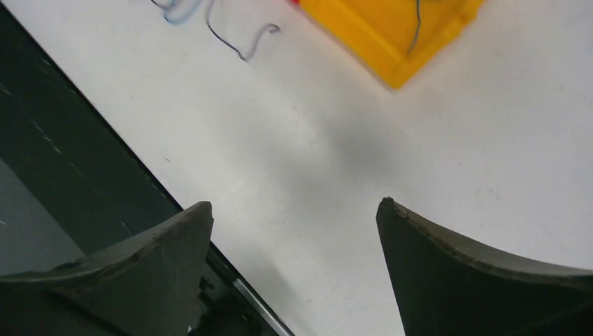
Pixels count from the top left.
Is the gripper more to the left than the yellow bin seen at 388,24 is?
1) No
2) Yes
2
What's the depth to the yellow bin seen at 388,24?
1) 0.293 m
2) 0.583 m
1
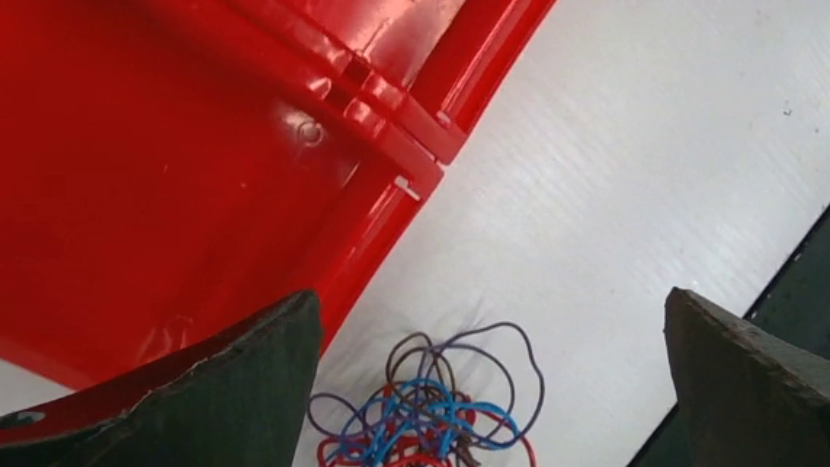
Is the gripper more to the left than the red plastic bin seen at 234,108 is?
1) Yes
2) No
2
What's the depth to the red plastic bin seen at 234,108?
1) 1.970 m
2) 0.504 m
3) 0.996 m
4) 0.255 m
4
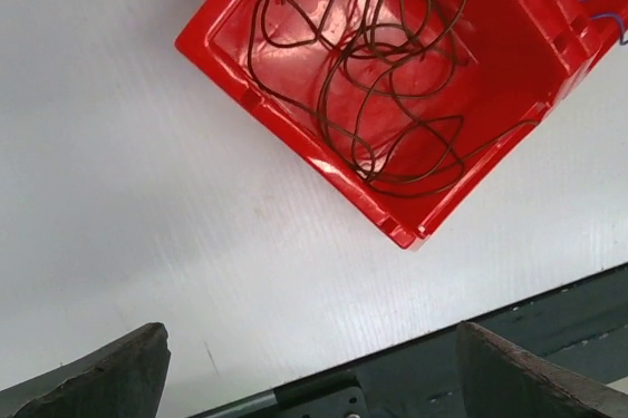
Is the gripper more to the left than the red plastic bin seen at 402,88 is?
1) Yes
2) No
1
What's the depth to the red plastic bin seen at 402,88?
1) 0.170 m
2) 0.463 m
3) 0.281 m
3
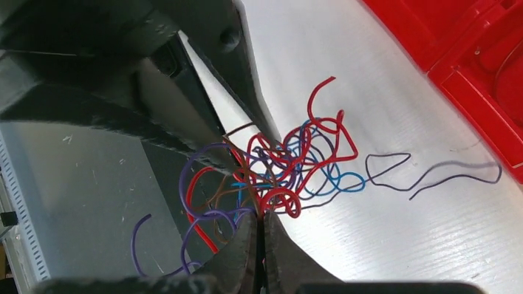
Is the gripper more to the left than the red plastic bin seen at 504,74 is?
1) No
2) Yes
2
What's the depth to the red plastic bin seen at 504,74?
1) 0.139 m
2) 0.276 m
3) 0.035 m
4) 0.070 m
2
